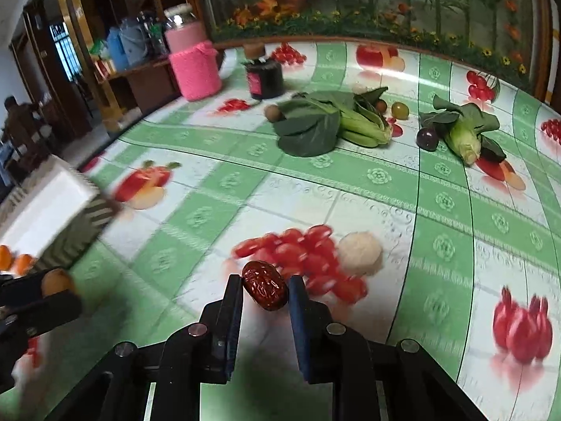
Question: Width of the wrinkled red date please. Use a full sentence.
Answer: For the wrinkled red date, the width is 18 mm.

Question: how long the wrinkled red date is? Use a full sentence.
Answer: The overall length of the wrinkled red date works out to 29 mm.

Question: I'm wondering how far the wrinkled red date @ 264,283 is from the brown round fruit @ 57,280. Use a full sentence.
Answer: As the crow flies, the brown round fruit @ 57,280 to the wrinkled red date @ 264,283 is 123 mm.

